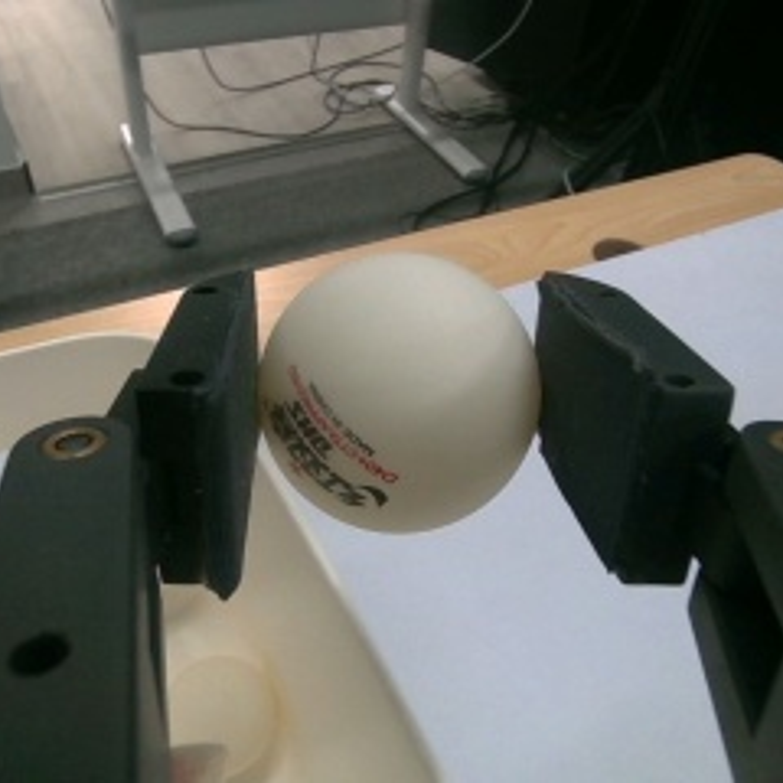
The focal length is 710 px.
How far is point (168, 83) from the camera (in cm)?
221.3
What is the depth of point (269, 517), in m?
0.188
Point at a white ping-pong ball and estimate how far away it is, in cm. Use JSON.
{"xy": [402, 393], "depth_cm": 10.1}
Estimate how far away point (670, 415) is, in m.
0.081
